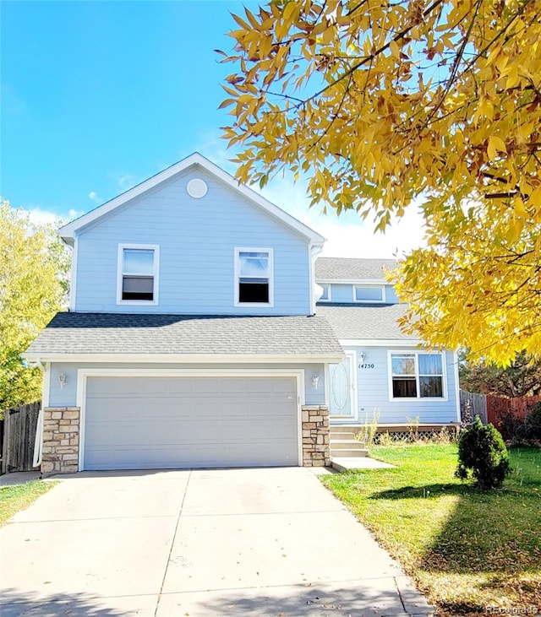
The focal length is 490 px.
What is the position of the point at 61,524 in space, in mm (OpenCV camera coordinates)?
(-2680, 2772, 6285)

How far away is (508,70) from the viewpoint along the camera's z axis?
207 centimetres

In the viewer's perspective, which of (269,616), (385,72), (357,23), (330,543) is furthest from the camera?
(330,543)

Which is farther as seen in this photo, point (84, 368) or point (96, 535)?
point (84, 368)

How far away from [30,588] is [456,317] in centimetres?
451

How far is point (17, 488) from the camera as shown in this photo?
865 centimetres

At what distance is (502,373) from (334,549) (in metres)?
21.4

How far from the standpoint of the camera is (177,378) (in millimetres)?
10609

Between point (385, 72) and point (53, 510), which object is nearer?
point (385, 72)

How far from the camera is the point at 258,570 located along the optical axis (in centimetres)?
464

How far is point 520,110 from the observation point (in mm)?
2641

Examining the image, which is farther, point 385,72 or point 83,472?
point 83,472

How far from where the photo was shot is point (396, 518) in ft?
20.3

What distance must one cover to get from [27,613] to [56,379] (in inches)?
270

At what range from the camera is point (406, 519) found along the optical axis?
6109mm

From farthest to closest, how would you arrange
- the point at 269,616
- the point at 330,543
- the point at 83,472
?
the point at 83,472, the point at 330,543, the point at 269,616

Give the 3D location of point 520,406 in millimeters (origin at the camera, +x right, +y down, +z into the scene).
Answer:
(7874, 3091, 15469)

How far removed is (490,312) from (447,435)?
35.7 feet

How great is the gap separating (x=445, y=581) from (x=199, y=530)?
2.98m

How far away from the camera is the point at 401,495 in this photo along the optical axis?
744cm

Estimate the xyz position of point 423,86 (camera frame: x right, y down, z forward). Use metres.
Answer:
(0.98, -1.43, 3.15)

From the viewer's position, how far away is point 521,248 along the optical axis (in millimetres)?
5039

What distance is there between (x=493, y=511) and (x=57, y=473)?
26.3ft
